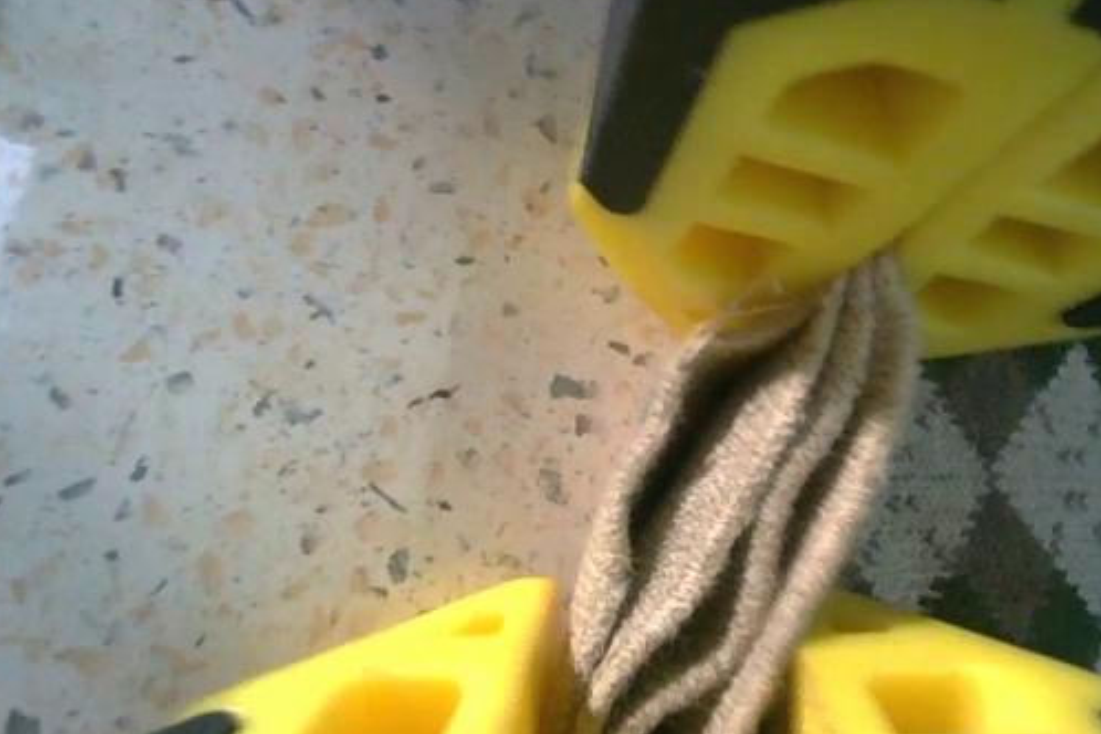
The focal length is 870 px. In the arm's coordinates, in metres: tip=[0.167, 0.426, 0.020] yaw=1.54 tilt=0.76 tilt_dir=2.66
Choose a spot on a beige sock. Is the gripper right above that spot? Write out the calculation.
Beige sock: at (726, 525)
Spot straight below the gripper: (661, 622)
Offset right in the picture ≈ 0.000 m
Offset up in the picture ≈ 0.010 m
Picture right, in the arm's axes = (cos(yaw), sin(yaw)) = (cos(1.54), sin(1.54)) = (0.031, 1.000)
Picture up, in the arm's axes = (-sin(yaw), cos(yaw)) = (-1.000, 0.031)
Move = offset right · picture right + offset up · picture up = 0.000 · (0.031, 1.000) + 0.010 · (-1.000, 0.031) = (-0.010, 0.000) m
New position = tip + move = (0.167, 0.426) + (-0.010, 0.000) = (0.157, 0.426) m
Distance to move = √((-0.010)² + 0.000²) = 0.010 m
Lined up (within 0.02 m)? 0.010 < 0.02, so yes
